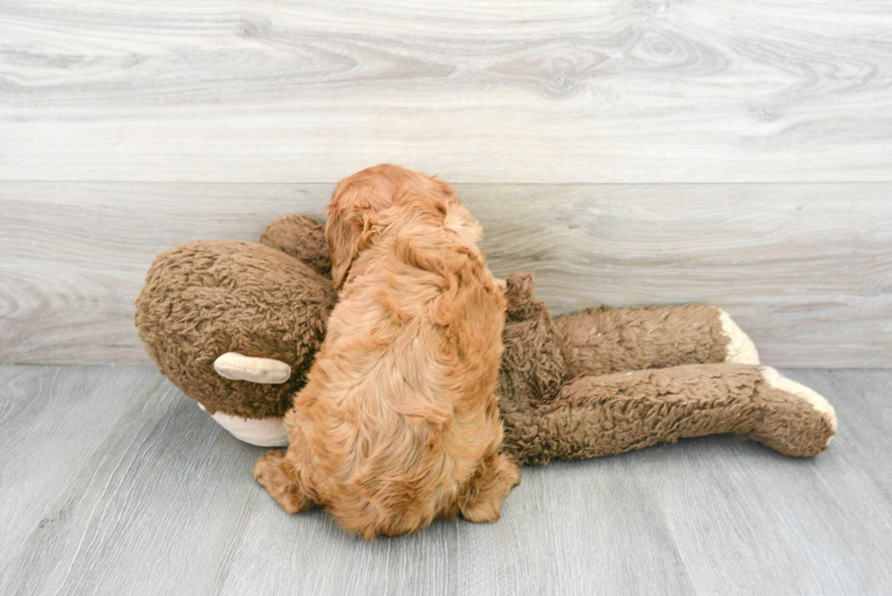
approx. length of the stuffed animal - 57 centimeters
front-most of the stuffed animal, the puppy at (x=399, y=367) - The puppy
